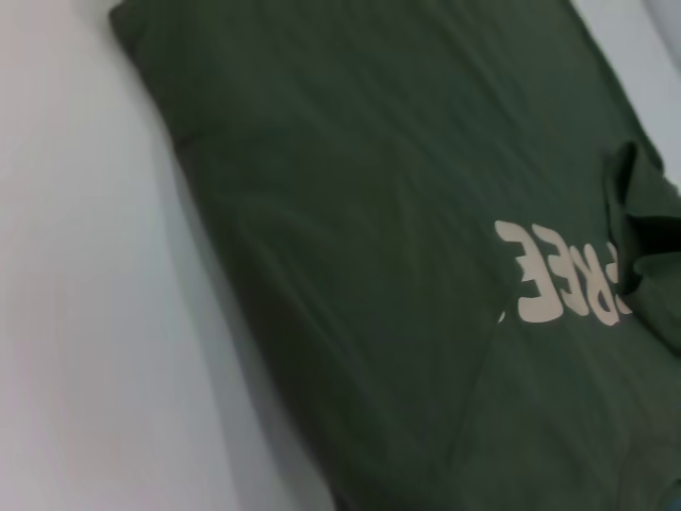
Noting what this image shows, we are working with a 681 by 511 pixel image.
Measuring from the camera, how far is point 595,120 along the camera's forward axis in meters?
0.508

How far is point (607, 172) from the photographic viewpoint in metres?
0.472

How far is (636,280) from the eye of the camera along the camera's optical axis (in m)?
0.419

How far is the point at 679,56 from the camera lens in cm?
87.1

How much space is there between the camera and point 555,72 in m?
0.496

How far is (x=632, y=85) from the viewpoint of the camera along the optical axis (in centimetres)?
64.2

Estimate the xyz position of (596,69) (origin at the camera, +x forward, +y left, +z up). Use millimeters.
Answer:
(570, -228, 165)

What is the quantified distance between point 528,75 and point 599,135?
0.286 ft

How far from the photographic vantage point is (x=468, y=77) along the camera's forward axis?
1.263 ft

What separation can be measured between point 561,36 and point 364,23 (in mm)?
281

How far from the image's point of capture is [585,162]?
0.455 meters

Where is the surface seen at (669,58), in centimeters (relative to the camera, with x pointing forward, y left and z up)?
(82.5, -42.4, 25.4)

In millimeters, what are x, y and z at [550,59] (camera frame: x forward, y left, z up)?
(503, -167, 154)

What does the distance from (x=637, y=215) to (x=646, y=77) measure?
0.305m

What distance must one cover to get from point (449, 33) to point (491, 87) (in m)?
0.041

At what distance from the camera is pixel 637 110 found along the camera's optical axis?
613 mm
